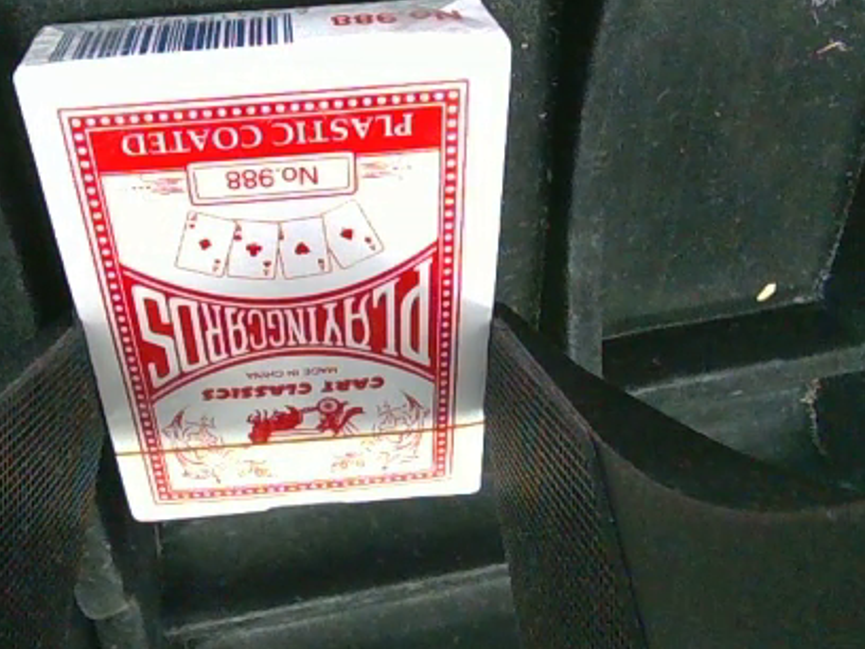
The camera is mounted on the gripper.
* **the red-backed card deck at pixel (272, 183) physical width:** 6.4 cm
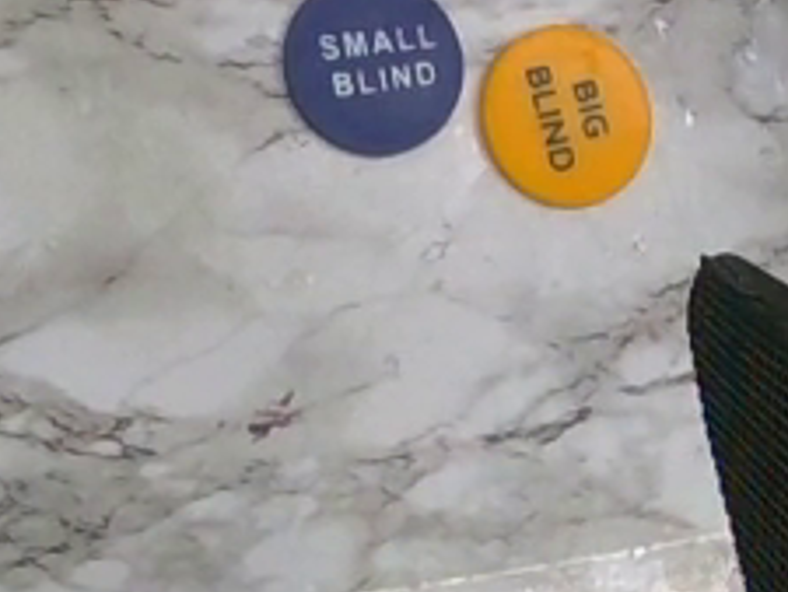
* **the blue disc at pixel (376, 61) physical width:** 4.7 cm
